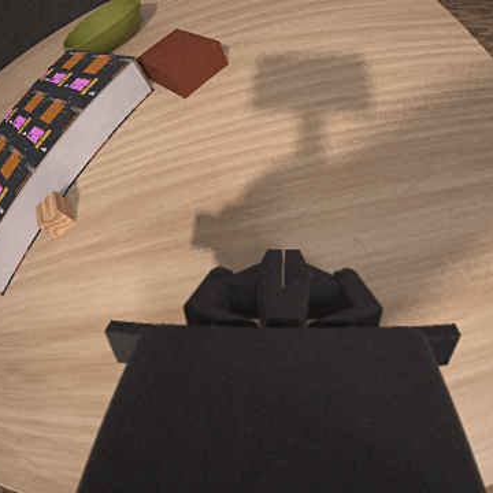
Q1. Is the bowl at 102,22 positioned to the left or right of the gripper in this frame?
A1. left

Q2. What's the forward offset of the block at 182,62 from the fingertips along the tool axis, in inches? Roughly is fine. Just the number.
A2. 5

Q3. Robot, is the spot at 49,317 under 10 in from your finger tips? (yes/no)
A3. yes

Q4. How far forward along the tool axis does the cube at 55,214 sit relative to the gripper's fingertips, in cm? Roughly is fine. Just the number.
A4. 5

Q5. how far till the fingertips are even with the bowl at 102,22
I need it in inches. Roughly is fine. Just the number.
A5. 10

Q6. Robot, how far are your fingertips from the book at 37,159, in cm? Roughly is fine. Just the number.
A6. 18

